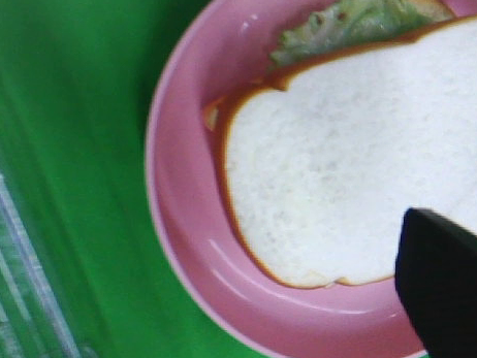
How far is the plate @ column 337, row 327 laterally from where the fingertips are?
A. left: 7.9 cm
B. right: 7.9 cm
B
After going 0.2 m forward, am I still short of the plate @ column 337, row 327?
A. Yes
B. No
B
